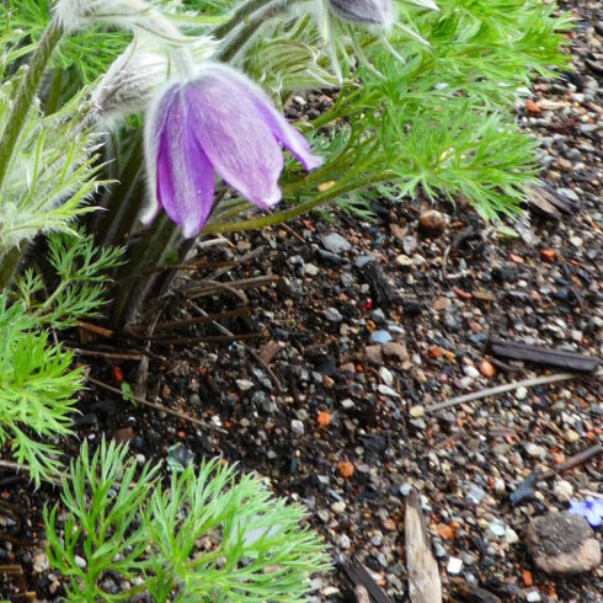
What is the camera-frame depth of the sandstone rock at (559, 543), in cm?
79.4
